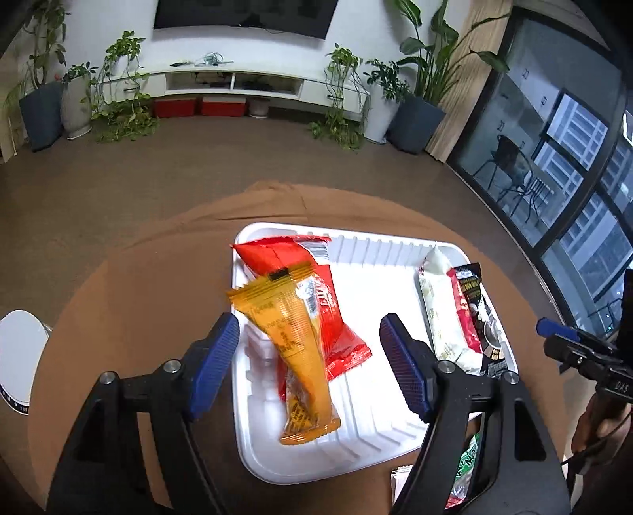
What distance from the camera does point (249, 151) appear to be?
1.37 m

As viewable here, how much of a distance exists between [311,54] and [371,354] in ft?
7.00

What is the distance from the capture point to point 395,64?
163.9 cm

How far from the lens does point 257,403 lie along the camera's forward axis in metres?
0.15

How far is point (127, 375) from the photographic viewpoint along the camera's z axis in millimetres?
127

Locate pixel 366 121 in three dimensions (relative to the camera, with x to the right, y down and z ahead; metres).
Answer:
(0.505, -1.223, 1.931)

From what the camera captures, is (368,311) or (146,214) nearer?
(368,311)

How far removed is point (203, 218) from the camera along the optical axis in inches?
9.62

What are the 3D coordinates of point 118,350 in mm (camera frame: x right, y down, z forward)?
(-149, 72, 136)

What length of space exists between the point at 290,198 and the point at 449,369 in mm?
276

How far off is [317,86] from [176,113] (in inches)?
44.26

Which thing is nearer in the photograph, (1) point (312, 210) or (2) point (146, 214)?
(1) point (312, 210)

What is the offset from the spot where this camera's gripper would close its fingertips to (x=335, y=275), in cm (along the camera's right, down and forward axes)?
(2.5, -1.6, 11.4)

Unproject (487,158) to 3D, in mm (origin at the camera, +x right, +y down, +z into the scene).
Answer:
(2086, -1165, 2149)

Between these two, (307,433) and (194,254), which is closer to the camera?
(307,433)

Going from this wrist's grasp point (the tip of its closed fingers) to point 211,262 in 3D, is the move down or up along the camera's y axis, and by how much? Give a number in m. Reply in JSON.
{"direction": "up", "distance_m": 0.030}

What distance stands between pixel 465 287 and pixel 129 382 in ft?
1.05

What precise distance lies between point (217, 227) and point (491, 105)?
10.747ft

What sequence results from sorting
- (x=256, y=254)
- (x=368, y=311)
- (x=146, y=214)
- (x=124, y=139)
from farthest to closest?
(x=124, y=139)
(x=146, y=214)
(x=368, y=311)
(x=256, y=254)

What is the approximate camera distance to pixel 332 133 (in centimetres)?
183.8

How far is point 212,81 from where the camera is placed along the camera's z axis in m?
1.46

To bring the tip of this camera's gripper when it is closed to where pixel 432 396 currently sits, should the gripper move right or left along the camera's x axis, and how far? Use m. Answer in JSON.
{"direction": "right", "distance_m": 0.039}

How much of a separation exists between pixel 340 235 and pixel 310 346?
0.455 feet

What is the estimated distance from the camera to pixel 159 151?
117.6 centimetres

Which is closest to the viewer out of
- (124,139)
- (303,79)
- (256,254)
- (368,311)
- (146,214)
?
(256,254)

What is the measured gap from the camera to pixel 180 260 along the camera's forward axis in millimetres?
205

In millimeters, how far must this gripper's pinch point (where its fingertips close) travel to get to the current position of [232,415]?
93
